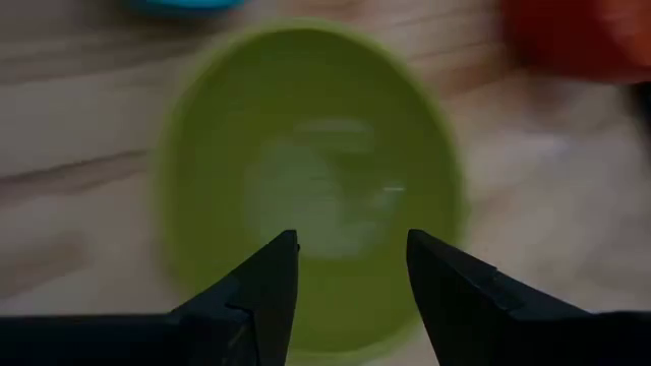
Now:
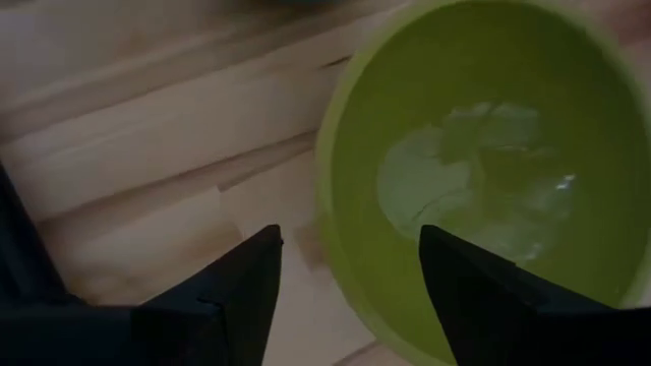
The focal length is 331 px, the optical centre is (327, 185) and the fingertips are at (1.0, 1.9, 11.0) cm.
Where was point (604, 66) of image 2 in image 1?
[414, 94]
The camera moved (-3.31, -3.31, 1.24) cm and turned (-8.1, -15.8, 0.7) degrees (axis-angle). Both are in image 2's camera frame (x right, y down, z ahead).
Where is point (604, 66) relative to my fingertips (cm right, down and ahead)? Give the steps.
Same point in image 1: (414, 94)
Lens distortion: small
Corrected for the turn = (414, 94) rotated by (8.1, 15.8, -0.7) degrees = (529, 24)
Disparity in x = 529 − 604 = -75 px
Pixels from centre = 529 − 327 = 202 px
Depth = (focal length × move right − pixels from centre × move ahead) / disparity = (331 × (-3.31) − 202 × 1.24) / (-75) = (-1095.61 − 250.48) / (-75) = -1346.09 / (-75) = 17.9 cm
Right of the camera ≈ 15.2 cm
Down from the camera ≈ -6.6 cm
From the fingertips = (right, down, depth) − fingertips = (15.2, -6.6, 17.9) − (1.0, 1.9, 11.0) = (14.2, -8.5, 6.9) cm
Between the fingers? no
